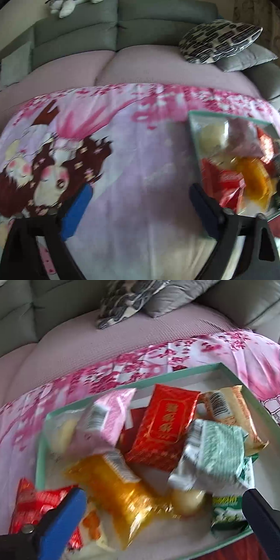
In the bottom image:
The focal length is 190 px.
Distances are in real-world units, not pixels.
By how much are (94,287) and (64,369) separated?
60.4cm

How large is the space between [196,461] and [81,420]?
123mm

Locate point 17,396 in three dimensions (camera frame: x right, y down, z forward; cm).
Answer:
(-33.9, -7.1, 43.5)

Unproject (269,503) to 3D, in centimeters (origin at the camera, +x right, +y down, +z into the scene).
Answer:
(13.3, 8.5, 14.6)

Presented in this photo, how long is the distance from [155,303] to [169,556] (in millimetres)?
578

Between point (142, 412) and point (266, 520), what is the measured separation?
0.608ft

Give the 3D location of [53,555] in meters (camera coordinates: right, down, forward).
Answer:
(-0.042, 0.060, 0.063)

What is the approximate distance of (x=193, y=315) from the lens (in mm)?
479

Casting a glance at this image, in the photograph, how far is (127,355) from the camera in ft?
1.300

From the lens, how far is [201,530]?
0.494 ft

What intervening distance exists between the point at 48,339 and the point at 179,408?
68.1 centimetres

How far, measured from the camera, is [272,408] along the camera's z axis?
8.83 inches

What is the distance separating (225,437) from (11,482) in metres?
0.307

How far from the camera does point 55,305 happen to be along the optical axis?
0.751 meters

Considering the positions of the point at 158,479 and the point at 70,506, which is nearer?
the point at 70,506

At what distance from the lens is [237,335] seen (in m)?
0.380

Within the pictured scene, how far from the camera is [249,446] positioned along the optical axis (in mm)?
166

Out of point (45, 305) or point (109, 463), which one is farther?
point (45, 305)

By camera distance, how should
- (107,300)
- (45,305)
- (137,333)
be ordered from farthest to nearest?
1. (45,305)
2. (107,300)
3. (137,333)

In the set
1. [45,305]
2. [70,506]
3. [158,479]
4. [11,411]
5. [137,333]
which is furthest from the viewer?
[45,305]

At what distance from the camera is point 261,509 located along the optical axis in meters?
0.071

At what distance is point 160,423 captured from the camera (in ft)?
0.647

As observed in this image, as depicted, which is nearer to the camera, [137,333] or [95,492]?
[95,492]
